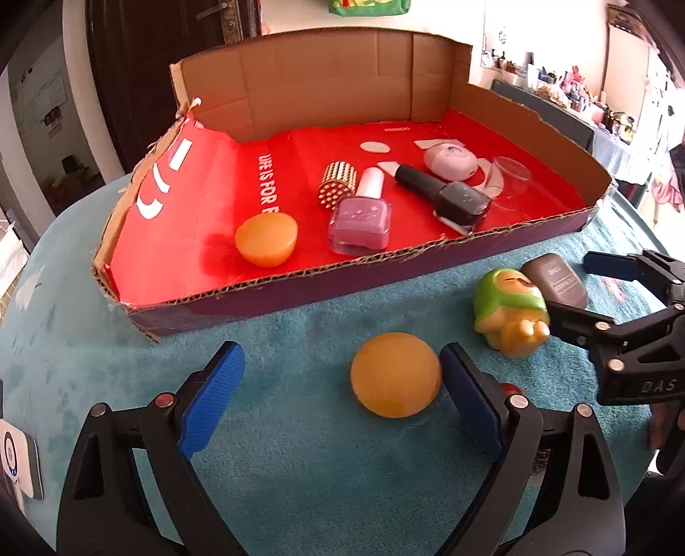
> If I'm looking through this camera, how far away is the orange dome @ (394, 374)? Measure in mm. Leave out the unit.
97
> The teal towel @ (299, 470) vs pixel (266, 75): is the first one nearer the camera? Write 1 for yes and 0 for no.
1
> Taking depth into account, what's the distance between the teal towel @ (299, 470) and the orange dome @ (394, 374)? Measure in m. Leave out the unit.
0.057
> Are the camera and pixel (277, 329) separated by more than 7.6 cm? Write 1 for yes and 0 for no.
1
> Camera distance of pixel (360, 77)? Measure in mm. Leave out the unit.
259
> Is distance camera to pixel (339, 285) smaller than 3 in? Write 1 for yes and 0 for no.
0
